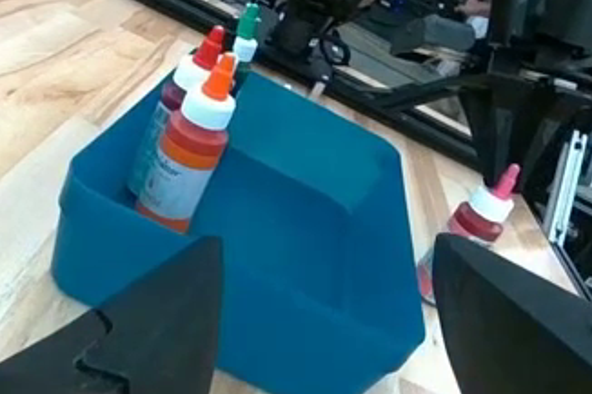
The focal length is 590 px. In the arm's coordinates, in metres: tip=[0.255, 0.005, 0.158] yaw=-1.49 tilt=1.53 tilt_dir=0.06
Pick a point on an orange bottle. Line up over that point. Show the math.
Orange bottle: pixel (193, 140)
Going straight down, the gripper lands: below the picture
Error right in the picture ≈ -0.028 m
Error up in the picture ≈ 0.207 m
Picture right, in the arm's axes = (cos(yaw), sin(yaw)) = (cos(-1.49), sin(-1.49)) = (0.081, -0.997)
Picture up, in the arm's axes = (-sin(yaw), cos(yaw)) = (0.997, 0.081)
Move = error right × picture right + error up × picture up = -0.028 × (0.081, -0.997) + 0.207 × (0.997, 0.081) = (0.204, 0.045) m
Goal = tip + move = (0.255, 0.005) + (0.204, 0.045) = (0.459, 0.050) m
Distance to move = √(0.204² + 0.045²) = 0.209 m
Already lined up (within 0.02 m)? 0.209 ≥ 0.02, so no
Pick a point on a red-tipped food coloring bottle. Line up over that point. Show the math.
Red-tipped food coloring bottle: pixel (480, 216)
Going straight down, the gripper lands: below the picture
Error right in the picture ≈ 0.176 m
Error up in the picture ≈ 0.274 m
Picture right, in the arm's axes = (cos(yaw), sin(yaw)) = (cos(-1.49), sin(-1.49)) = (0.081, -0.997)
Picture up, in the arm's axes = (-sin(yaw), cos(yaw)) = (0.997, 0.081)
Move = error right × picture right + error up × picture up = 0.176 × (0.081, -0.997) + 0.274 × (0.997, 0.081) = (0.287, -0.153) m
Goal = tip + move = (0.255, 0.005) + (0.287, -0.153) = (0.542, -0.148) m
Distance to move = √(0.287² + (-0.153)²) = 0.325 m
Already lined up (within 0.02 m)? 0.325 ≥ 0.02, so no
